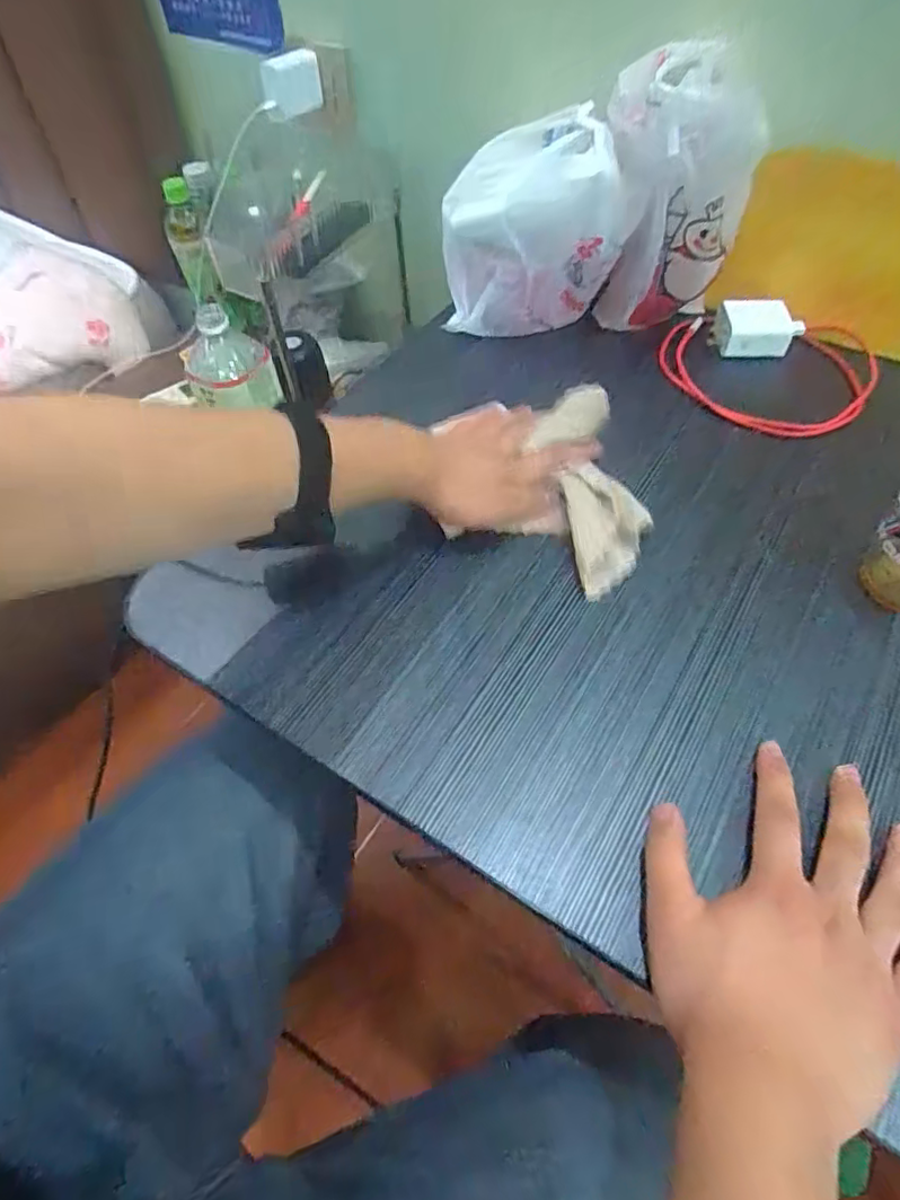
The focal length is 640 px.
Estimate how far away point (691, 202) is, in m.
0.512
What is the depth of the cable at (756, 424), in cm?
57.9
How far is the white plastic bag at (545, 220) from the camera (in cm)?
59.8
